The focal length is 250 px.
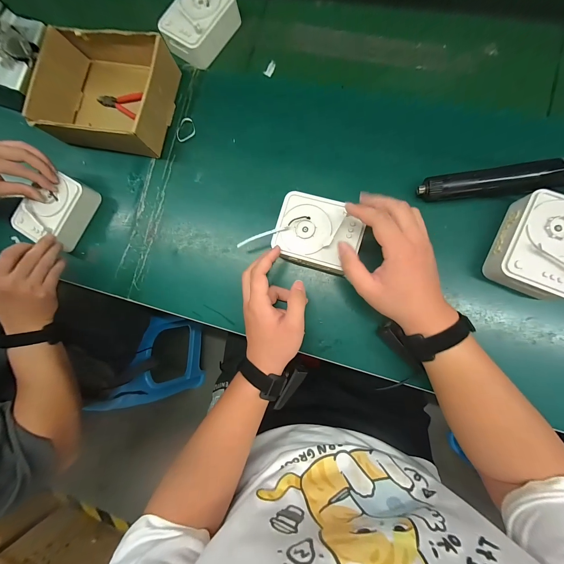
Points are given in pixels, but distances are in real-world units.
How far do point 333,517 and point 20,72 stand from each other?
79.7cm

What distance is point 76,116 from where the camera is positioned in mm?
472

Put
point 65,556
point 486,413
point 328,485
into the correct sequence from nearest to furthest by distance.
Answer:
1. point 486,413
2. point 328,485
3. point 65,556

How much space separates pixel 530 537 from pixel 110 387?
764 mm

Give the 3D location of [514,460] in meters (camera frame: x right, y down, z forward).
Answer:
(0.265, 0.204, 0.290)

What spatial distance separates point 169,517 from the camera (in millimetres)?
314

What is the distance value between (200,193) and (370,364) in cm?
40.3

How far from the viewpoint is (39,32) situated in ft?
1.374

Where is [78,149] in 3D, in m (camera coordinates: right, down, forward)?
(-0.400, -0.260, 0.500)

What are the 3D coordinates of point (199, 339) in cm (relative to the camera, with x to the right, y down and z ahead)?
(-34.9, 24.3, 107.0)

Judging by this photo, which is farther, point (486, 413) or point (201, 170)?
point (201, 170)

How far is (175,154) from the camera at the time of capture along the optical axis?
1.508 feet

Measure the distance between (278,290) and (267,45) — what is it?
0.454 meters

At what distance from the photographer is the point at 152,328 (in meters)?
0.823

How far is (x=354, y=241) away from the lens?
1.202 ft

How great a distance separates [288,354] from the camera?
1.126ft

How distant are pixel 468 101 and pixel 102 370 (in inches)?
34.48

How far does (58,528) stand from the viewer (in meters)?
1.032

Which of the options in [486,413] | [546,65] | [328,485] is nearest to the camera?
[486,413]

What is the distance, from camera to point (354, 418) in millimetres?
467

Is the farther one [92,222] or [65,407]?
[92,222]

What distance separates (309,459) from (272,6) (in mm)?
782

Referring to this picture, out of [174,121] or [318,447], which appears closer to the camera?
[318,447]
